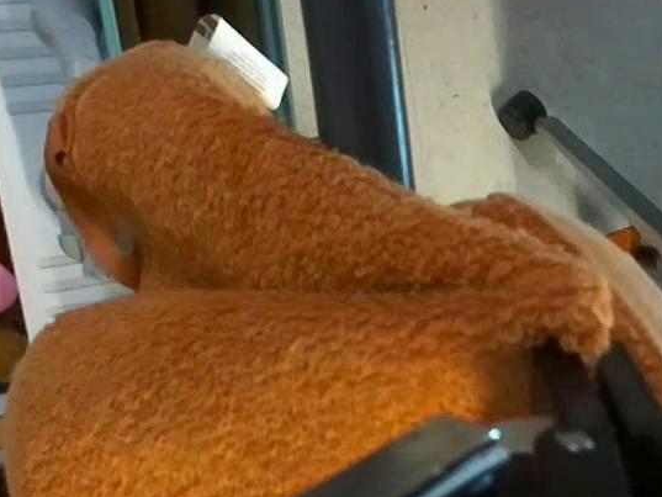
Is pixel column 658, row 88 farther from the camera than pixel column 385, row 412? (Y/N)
Y.
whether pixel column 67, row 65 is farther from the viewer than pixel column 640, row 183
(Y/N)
N.
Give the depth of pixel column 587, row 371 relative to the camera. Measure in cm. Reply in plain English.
The camera's distance to pixel column 587, row 371 comes out to 15 centimetres.
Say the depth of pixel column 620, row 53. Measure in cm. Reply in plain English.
From the viewpoint of this photo, pixel column 620, row 53 is 159 centimetres away.
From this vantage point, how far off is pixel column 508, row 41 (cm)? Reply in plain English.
The distance between the lens and pixel column 508, row 41 is 152 centimetres.
